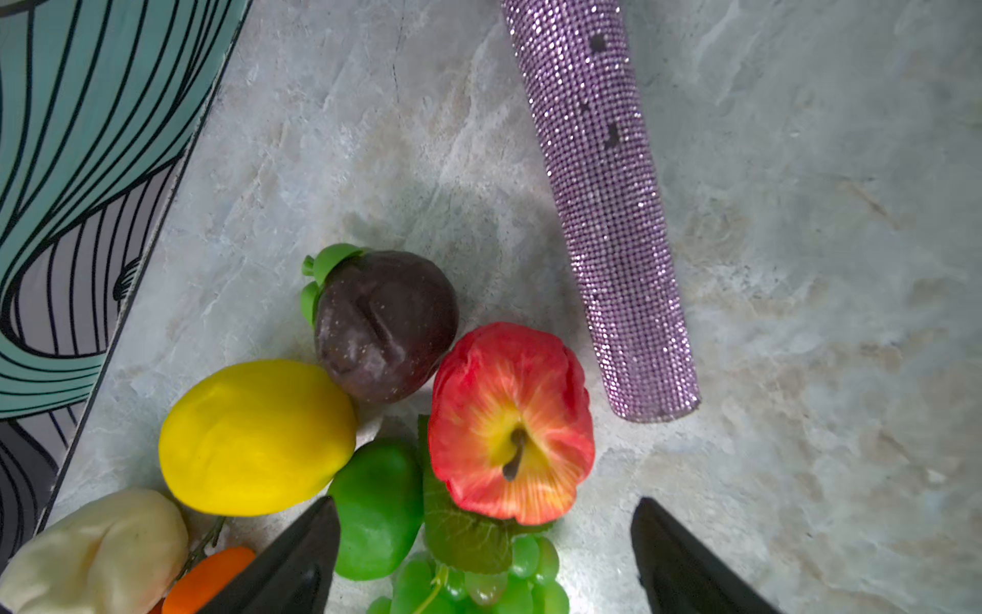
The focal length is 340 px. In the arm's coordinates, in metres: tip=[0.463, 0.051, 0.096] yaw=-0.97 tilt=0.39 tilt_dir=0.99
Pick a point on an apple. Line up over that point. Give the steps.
Apple: pixel (510, 425)
Where the gripper would land: (490, 469)
Offset right in the picture ≈ 0.005 m
Offset up in the picture ≈ 0.013 m
Picture right, in the arm's axes = (cos(yaw), sin(yaw)) = (cos(-0.97), sin(-0.97)) = (0.565, -0.825)
Picture up, in the arm's axes = (-sin(yaw), cos(yaw)) = (0.825, 0.565)
Move = offset right * picture right + offset up * picture up = 0.005 * (0.565, -0.825) + 0.013 * (0.825, 0.565) = (0.014, 0.003) m
Target = tip + move = (0.463, 0.051) + (0.014, 0.003) = (0.477, 0.054) m
Length of the move = sqrt(0.014^2 + 0.003^2) = 0.014 m
Lined up before moving (within 0.02 m)? 0.014 < 0.02, so yes
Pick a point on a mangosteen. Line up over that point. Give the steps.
Mangosteen: pixel (385, 324)
Where the gripper would land: (490, 469)
Offset right in the picture ≈ -0.040 m
Offset up in the picture ≈ 0.044 m
Picture right, in the arm's axes = (cos(yaw), sin(yaw)) = (cos(-0.97), sin(-0.97)) = (0.565, -0.825)
Picture up, in the arm's axes = (-sin(yaw), cos(yaw)) = (0.825, 0.565)
Move = offset right * picture right + offset up * picture up = -0.040 * (0.565, -0.825) + 0.044 * (0.825, 0.565) = (0.014, 0.058) m
Target = tip + move = (0.463, 0.051) + (0.014, 0.058) = (0.477, 0.109) m
Length of the move = sqrt(0.014^2 + 0.058^2) = 0.060 m
Lined up before moving (within 0.02 m)? 0.060 >= 0.02, so no
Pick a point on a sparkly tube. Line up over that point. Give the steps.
Sparkly tube: pixel (605, 213)
Where the gripper would land: (490, 469)
Offset right in the picture ≈ 0.039 m
Offset up in the picture ≈ 0.082 m
Picture right, in the arm's axes = (cos(yaw), sin(yaw)) = (cos(-0.97), sin(-0.97)) = (0.565, -0.825)
Picture up, in the arm's axes = (-sin(yaw), cos(yaw)) = (0.825, 0.565)
Move = offset right * picture right + offset up * picture up = 0.039 * (0.565, -0.825) + 0.082 * (0.825, 0.565) = (0.090, 0.014) m
Target = tip + move = (0.463, 0.051) + (0.090, 0.014) = (0.553, 0.065) m
Length of the move = sqrt(0.090^2 + 0.014^2) = 0.091 m
Lined up before moving (within 0.02 m)? 0.091 >= 0.02, so no
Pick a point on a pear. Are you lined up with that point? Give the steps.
Pear: pixel (101, 548)
Where the gripper would land: (490, 469)
Offset right in the picture ≈ -0.200 m
Offset up in the picture ≈ -0.067 m
Picture right, in the arm's axes = (cos(yaw), sin(yaw)) = (cos(-0.97), sin(-0.97)) = (0.565, -0.825)
Picture up, in the arm's axes = (-sin(yaw), cos(yaw)) = (0.825, 0.565)
Move = offset right * picture right + offset up * picture up = -0.200 * (0.565, -0.825) + (-0.067) * (0.825, 0.565) = (-0.168, 0.127) m
Target = tip + move = (0.463, 0.051) + (-0.168, 0.127) = (0.295, 0.178) m
Length of the move = sqrt((-0.168)^2 + 0.127^2) = 0.211 m
Lined up (within 0.02 m)? 0.211 >= 0.02, so no
